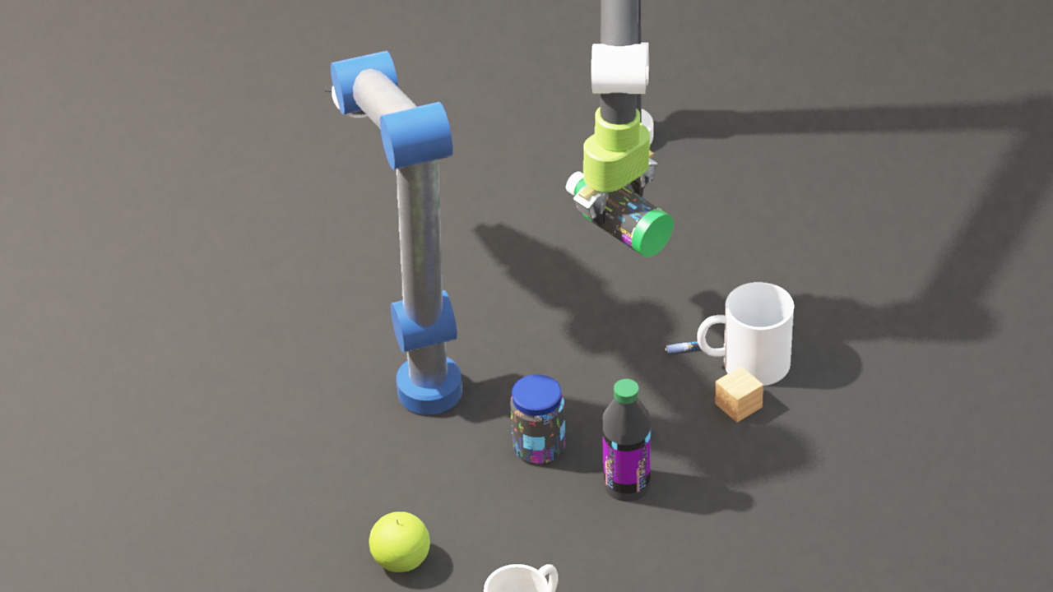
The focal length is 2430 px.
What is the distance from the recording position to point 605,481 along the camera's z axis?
3.080 meters

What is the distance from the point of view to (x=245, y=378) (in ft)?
10.701

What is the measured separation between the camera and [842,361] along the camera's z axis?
3.245 meters

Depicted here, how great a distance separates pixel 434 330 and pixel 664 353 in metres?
0.343

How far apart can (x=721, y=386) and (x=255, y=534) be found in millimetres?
630

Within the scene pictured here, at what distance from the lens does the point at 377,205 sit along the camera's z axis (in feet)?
11.502

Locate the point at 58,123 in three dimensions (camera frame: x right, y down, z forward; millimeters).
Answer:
(-705, -260, 3665)

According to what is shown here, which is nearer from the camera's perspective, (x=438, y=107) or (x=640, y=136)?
(x=438, y=107)

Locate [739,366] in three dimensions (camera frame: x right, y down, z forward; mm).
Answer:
(280, 93, 3205)

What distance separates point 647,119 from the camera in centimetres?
356.8

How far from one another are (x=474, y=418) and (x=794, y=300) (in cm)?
48.3

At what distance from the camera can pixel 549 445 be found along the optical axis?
10.188 ft

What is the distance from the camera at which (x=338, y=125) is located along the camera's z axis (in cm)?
363.9

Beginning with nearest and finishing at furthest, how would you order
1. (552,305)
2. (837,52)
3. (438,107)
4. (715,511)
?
1. (438,107)
2. (715,511)
3. (552,305)
4. (837,52)

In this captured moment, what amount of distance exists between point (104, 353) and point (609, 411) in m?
0.746

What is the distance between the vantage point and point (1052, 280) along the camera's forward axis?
10.965 feet

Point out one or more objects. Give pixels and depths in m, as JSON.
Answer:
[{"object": "mug", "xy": [755, 331], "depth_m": 3.149}, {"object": "jar", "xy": [537, 418], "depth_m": 3.070}]

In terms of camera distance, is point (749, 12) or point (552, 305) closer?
point (552, 305)
